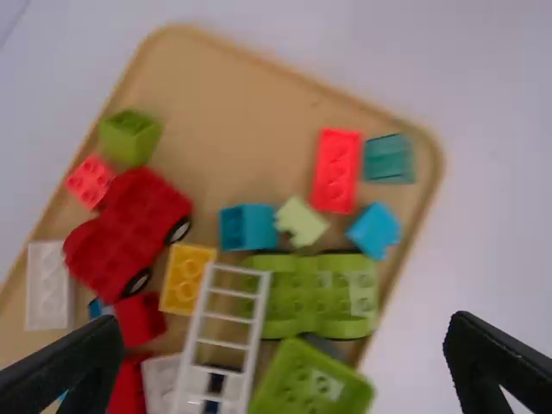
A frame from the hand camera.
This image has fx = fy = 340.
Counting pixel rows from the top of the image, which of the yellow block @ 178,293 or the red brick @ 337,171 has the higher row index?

the yellow block

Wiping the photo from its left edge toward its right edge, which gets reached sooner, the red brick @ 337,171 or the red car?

the red car

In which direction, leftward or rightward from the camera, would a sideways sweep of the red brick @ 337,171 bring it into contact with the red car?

leftward

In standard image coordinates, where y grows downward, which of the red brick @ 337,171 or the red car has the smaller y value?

the red brick

